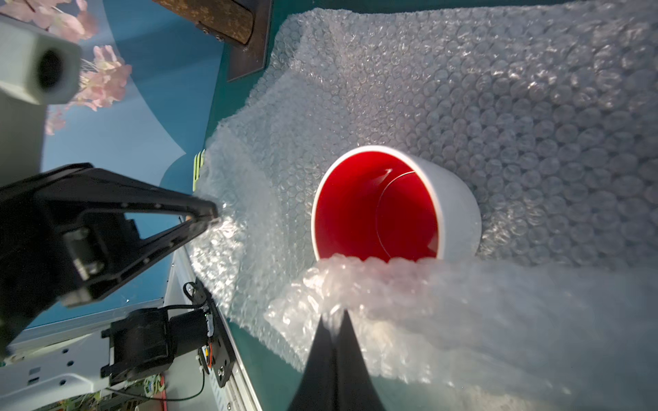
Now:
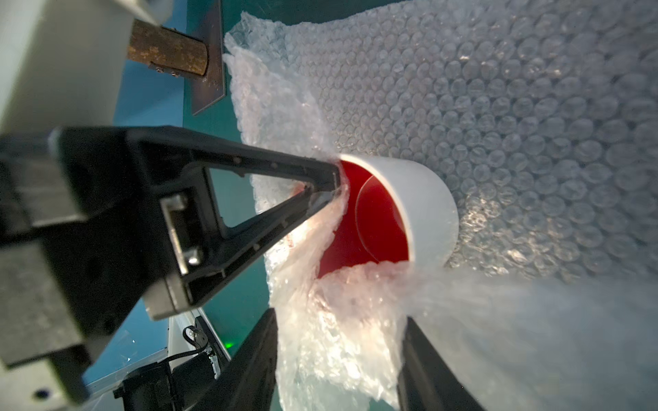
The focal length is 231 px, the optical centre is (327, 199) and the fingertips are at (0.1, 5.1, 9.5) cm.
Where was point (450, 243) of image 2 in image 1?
[468, 253]
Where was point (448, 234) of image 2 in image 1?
[468, 244]
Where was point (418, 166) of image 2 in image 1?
[449, 173]
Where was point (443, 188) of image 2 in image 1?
[472, 198]
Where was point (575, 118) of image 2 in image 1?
[619, 152]
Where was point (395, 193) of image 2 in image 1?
[435, 191]
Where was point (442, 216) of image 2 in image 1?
[466, 226]
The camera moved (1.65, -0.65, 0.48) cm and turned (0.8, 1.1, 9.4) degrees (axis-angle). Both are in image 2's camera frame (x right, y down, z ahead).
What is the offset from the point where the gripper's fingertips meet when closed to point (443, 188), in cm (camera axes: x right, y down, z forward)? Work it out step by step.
Match in image 1: (472, 198)
Lens distortion: small
Corrected for the turn = (472, 198) rotated by (-0.8, -1.1, -9.4) degrees = (464, 178)
Shift in x = 464 − 443 = 21 px
Pixels from centre = 464 − 327 = 137 px
Depth = (focal length × move right − pixels from centre × move ahead) / shift = (231 × 1.65 − 137 × 0.48) / 21 = (381.15 − 65.76) / 21 = 315.39 / 21 = 15.0 cm
Right of the camera = (x − centre x) × depth / focal length = (443 − 327) × 15.0 / 231 = 7.5 cm
Down from the camera = (y − centre y) × depth / focal length = (188 − 199) × 15.0 / 231 = -0.7 cm
From the fingertips = (right, down, depth) − fingertips = (7.5, -0.7, 15.0) − (0.1, 5.1, 9.5) = (7.4, -5.8, 5.5) cm
Between the fingers? no
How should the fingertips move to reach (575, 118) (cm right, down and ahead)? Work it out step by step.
Match in image 1: (619, 152)
Lens distortion: small
Corrected for the turn = (619, 152) rotated by (-0.8, -1.1, -9.4) degrees = (596, 111)
Shift in x = 596 − 575 = 21 px
Pixels from centre = 596 − 327 = 269 px
Depth = (focal length × move right − pixels from centre × move ahead) / shift = (231 × 1.65 − 269 × 0.48) / 21 = (381.15 − 129.12) / 21 = 252.03 / 21 = 12.0 cm
Right of the camera ≈ 12.9 cm
Down from the camera ≈ -3.9 cm
From the fingertips = (right, down, depth) − fingertips = (12.9, -3.9, 12.0) − (0.1, 5.1, 9.5) = (12.8, -9.0, 2.5) cm
Between the fingers? no
